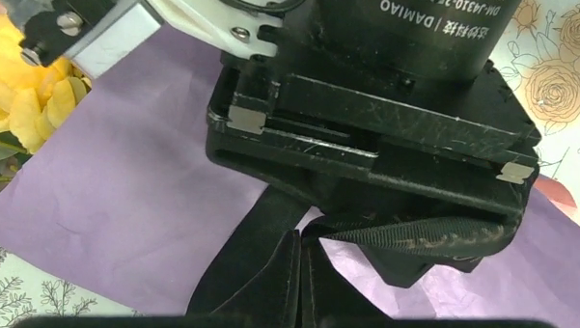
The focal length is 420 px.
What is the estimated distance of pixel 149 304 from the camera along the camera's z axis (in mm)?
224

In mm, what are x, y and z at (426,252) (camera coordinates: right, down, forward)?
(43, 28, 128)

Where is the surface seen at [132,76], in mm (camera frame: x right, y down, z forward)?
(-72, -40, 197)

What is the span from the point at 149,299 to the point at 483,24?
0.668ft

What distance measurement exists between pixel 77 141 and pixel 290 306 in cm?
16.1

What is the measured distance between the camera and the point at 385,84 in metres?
0.11

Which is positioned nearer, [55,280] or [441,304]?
[441,304]

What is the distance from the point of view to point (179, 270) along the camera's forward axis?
0.22m

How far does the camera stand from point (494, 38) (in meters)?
0.11

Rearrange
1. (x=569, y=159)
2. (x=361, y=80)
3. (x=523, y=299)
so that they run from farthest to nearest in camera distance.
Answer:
(x=569, y=159) → (x=523, y=299) → (x=361, y=80)

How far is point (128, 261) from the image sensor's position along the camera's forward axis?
0.22m

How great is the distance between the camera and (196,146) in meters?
0.21

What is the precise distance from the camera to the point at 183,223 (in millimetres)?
216

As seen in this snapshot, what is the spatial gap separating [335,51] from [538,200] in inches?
5.47

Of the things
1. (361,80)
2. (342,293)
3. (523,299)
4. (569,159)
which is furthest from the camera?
(569,159)

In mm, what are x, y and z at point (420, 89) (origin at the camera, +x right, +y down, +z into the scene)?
(36, -20, 112)

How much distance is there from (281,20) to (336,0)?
23 mm

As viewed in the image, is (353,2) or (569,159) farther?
(569,159)

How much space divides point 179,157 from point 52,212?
0.07 m

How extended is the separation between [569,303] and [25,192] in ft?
0.91

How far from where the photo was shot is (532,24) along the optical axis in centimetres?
26.5

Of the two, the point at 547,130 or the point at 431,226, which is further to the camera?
the point at 547,130

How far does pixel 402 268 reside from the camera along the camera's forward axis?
171 millimetres
